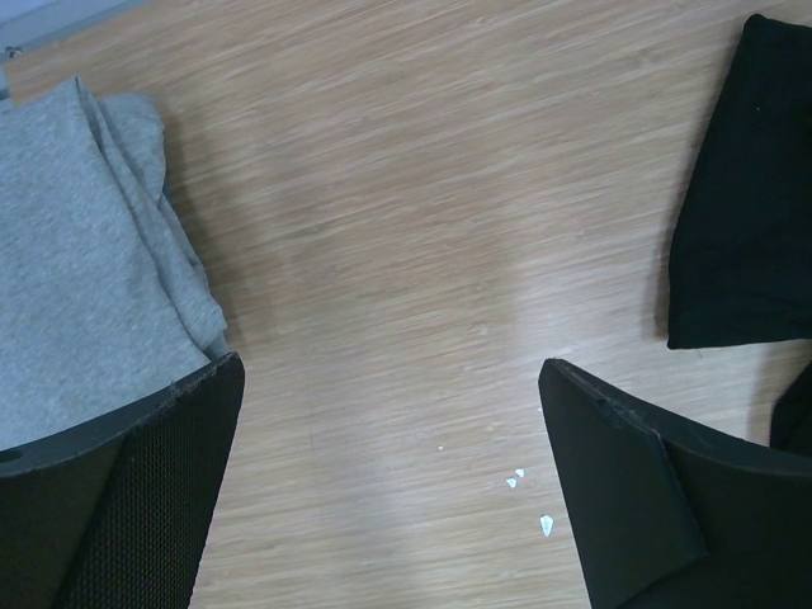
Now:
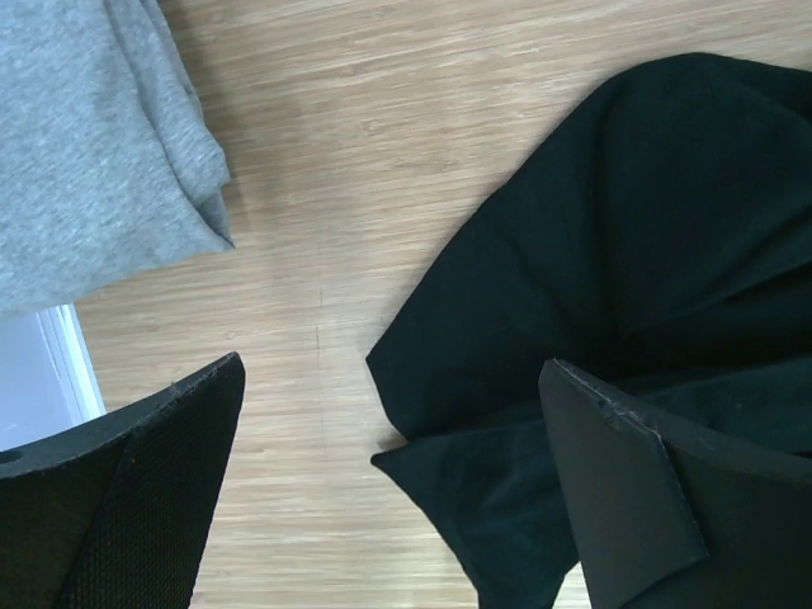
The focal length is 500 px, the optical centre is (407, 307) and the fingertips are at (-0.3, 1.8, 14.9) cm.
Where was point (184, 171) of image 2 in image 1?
[192, 326]
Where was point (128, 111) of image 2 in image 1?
[151, 288]
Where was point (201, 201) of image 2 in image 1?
[206, 346]
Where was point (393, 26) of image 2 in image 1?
[345, 193]
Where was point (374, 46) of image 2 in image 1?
[332, 209]
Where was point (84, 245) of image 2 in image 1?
[120, 389]
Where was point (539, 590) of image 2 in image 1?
out of view
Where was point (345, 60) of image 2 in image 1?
[312, 222]
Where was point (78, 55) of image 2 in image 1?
[115, 255]
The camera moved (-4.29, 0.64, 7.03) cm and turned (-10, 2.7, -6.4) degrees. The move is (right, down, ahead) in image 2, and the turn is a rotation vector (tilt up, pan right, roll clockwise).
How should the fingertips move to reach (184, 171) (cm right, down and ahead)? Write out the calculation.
In image 1: (192, 326)
Lens distortion: small
With the camera's turn undone = (192, 326) rotated by (10, -2.7, 6.4) degrees = (165, 211)
Shift in y = 211 - 171 = 40 px
Pixels from centre = 211 - 307 = -96 px
Depth = (focal length × move down - pixels from centre × move ahead) / shift = (500 × 0.64 - (-96) × 7.03) / 40 = (320 - (-674.88)) / 40 = 994.88 / 40 = 24.9 cm
Right of the camera = (x - centre x) × depth / focal length = (184 - 407) × 24.9 / 500 = -11.1 cm
Down from the camera = (y - centre y) × depth / focal length = (171 - 307) × 24.9 / 500 = -6.8 cm
Offset = (right, down, depth) - fingertips = (-11.1, -6.8, 24.9) - (-0.3, 1.8, 14.9) = (-10.8, -8.6, 10.0) cm
Between the fingers? no
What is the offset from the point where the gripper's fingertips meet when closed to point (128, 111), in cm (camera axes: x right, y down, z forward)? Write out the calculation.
In image 1: (151, 288)
Lens distortion: small
With the camera's turn undone = (151, 288) rotated by (10, -2.7, 6.4) degrees = (122, 166)
Shift in y = 166 - 111 = 55 px
Pixels from centre = 166 - 307 = -141 px
Depth = (focal length × move down - pixels from centre × move ahead) / shift = (500 × 0.64 - (-141) × 7.03) / 55 = (320 - (-991.23)) / 55 = 1311.23 / 55 = 23.8 cm
Right of the camera ≈ -13.4 cm
Down from the camera ≈ -9.5 cm
Offset = (right, down, depth) - fingertips = (-13.4, -9.5, 23.8) - (-0.3, 1.8, 14.9) = (-13.1, -11.3, 8.9) cm
Between the fingers? no
